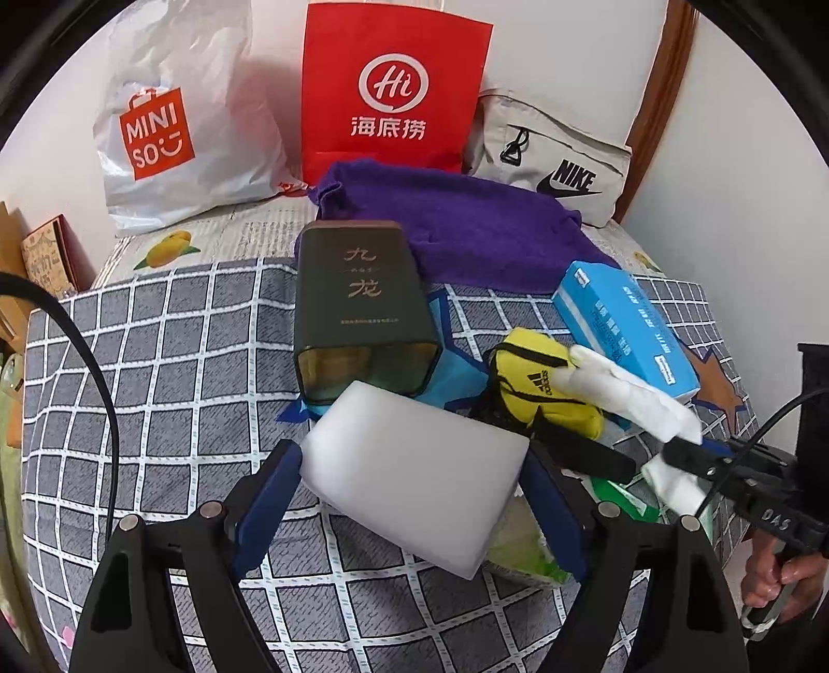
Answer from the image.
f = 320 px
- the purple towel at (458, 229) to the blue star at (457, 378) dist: 20.7 centimetres
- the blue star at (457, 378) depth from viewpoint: 22.8 centimetres
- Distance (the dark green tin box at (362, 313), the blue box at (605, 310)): 20.3 centimetres
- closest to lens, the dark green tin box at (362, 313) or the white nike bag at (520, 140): the dark green tin box
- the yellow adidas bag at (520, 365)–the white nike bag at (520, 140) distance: 37.7 centimetres
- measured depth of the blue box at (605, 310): 23.2 centimetres
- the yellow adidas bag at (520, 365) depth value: 21.9 centimetres
